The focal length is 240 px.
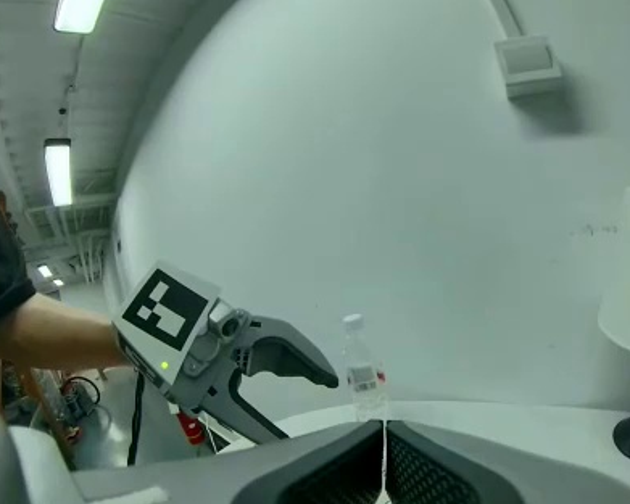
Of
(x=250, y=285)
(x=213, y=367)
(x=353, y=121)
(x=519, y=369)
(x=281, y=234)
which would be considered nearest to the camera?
(x=213, y=367)

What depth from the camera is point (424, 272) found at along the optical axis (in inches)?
15.88

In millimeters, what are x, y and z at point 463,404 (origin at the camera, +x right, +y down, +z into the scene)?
(274, 293, 346)

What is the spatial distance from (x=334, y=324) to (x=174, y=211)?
1.018m

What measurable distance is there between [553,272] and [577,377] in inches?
7.75

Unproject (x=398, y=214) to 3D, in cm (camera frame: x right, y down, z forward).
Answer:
(14.8, -7.2, 43.0)

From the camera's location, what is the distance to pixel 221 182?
841 millimetres

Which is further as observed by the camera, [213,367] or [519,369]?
[519,369]

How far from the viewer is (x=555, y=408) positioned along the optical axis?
227mm

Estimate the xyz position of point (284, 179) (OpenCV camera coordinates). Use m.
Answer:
(-0.078, -0.179, 0.627)

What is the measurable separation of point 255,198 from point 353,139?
341 millimetres

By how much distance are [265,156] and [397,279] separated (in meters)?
0.479

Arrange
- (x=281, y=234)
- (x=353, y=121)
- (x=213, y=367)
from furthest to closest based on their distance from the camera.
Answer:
(x=281, y=234)
(x=353, y=121)
(x=213, y=367)

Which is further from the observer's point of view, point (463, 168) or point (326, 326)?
point (326, 326)

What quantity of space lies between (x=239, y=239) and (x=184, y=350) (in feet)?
2.118

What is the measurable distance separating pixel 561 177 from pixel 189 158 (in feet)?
3.919

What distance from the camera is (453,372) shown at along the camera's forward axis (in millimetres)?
372

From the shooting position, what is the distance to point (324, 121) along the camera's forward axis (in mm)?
529

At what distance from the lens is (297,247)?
61.9 cm

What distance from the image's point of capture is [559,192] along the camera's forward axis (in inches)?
9.58

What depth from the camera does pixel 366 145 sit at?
0.464 m

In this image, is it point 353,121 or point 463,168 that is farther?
point 353,121

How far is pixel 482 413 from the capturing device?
0.998 feet
